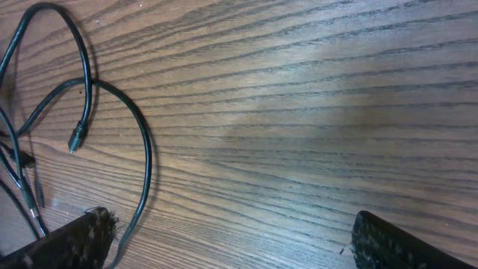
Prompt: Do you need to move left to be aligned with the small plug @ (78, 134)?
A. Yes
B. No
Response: A. Yes

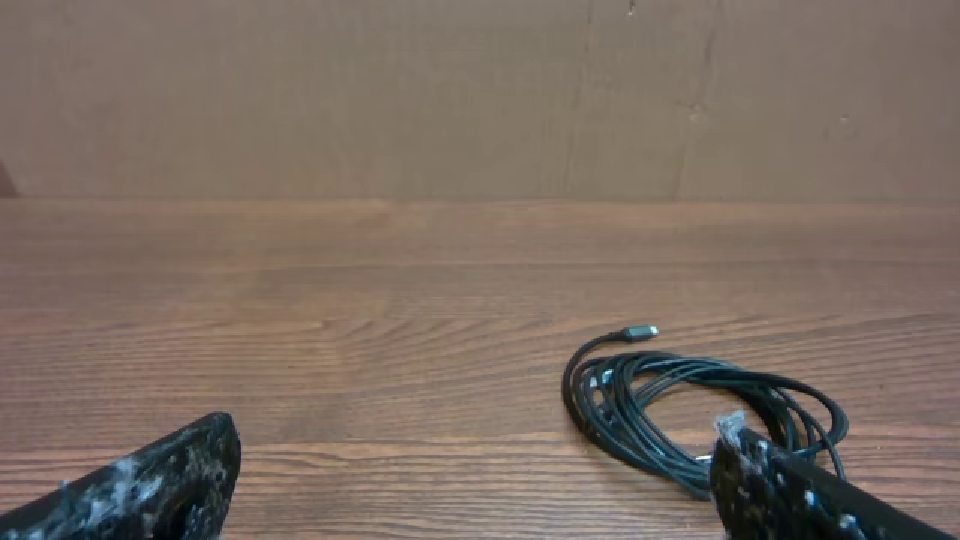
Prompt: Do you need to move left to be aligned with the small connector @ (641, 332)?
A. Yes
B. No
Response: B. No

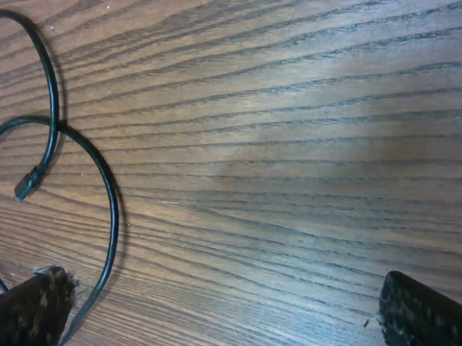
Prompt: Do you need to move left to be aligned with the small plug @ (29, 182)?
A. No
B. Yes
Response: B. Yes

